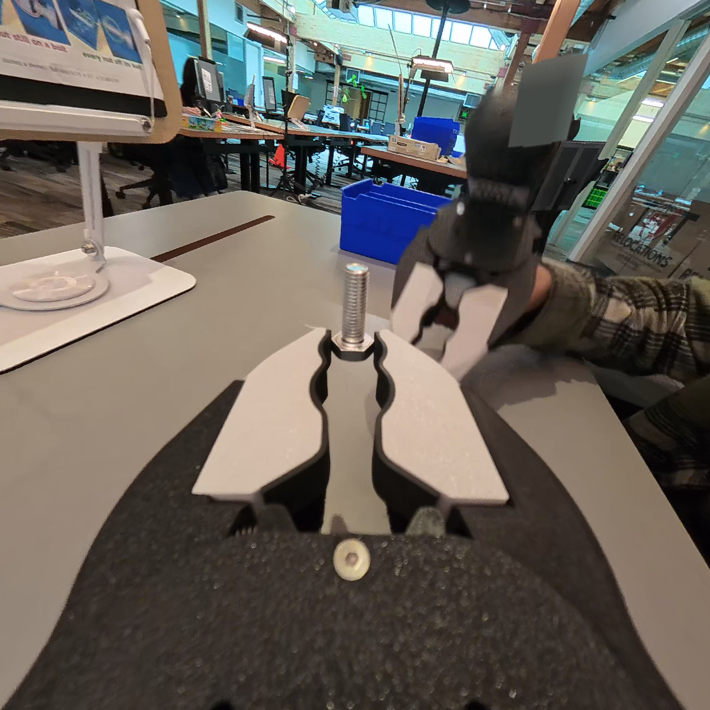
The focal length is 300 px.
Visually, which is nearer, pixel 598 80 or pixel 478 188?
pixel 478 188

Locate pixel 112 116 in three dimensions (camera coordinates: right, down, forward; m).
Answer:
(-0.212, -0.209, 0.260)

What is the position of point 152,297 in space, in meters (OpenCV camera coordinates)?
(-0.224, -0.064, 0.329)

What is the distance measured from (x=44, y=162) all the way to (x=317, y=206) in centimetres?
290.5

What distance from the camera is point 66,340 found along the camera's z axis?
0.839ft

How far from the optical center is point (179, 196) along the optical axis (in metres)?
2.785

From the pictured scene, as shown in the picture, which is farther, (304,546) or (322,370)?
(322,370)

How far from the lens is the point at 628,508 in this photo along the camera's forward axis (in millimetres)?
229

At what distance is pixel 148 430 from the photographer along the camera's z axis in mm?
208

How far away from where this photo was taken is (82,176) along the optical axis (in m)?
0.304

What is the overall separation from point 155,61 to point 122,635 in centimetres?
44.6

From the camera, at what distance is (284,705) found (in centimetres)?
3.6

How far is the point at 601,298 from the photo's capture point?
31.6cm

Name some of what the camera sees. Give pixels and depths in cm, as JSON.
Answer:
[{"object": "sign board", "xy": [77, 57], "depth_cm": 23.7}, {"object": "blue bin", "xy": [384, 219], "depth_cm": 50.5}, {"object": "silver bolt", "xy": [355, 303], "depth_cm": 11.6}]

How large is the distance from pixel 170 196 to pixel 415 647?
9.456 ft

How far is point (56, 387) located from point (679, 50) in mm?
5889

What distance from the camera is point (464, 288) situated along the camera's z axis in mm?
234

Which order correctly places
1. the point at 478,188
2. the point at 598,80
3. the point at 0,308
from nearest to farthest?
the point at 478,188
the point at 0,308
the point at 598,80
